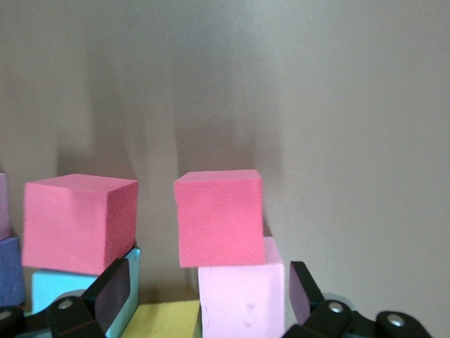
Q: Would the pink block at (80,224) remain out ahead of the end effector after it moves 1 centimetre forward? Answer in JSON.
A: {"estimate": true}
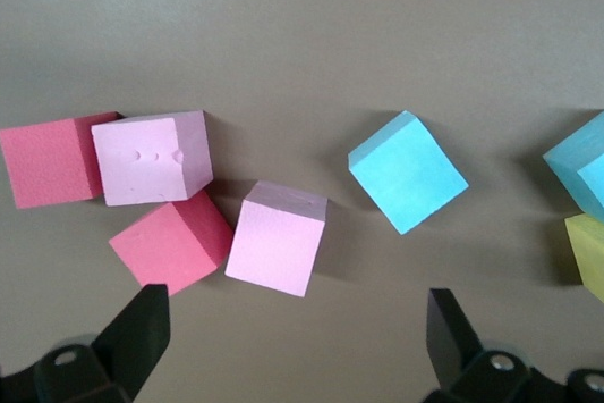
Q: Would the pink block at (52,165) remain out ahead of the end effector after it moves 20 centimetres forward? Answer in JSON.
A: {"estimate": false}
